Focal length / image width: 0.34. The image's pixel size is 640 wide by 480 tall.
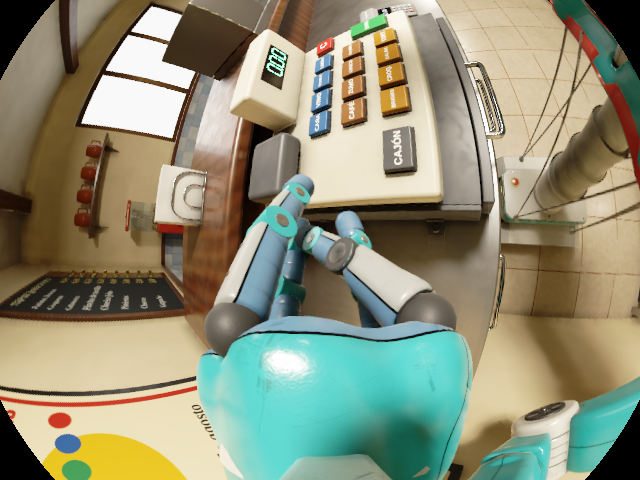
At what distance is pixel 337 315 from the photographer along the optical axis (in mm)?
477

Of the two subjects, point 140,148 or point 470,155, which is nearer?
point 470,155

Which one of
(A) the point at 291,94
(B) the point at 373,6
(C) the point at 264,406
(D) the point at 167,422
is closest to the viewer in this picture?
(C) the point at 264,406

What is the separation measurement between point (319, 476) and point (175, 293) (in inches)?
47.87

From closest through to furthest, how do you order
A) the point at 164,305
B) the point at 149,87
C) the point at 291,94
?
the point at 291,94 < the point at 164,305 < the point at 149,87

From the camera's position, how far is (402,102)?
232mm

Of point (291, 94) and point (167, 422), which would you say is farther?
point (291, 94)

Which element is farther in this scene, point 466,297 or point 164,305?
point 164,305

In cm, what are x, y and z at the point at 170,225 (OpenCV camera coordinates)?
(-124.3, -12.1, 149.2)

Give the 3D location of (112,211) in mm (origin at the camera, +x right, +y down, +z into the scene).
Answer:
(-1866, -256, 1285)

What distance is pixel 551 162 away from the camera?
39.1 cm

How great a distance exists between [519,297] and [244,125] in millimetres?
1405

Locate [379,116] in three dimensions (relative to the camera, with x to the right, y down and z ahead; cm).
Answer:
(8.6, -17.8, 26.8)

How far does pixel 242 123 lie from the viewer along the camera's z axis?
16.22 inches

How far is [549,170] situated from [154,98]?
2.98 m

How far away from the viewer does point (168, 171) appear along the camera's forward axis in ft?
1.42

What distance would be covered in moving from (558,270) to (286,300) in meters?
1.38

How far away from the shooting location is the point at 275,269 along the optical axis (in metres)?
0.06

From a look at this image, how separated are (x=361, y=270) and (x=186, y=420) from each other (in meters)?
0.43

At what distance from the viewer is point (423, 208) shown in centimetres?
26.2

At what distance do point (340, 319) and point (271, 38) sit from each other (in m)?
0.64

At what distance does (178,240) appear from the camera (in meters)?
1.82

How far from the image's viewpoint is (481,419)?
23.6 cm
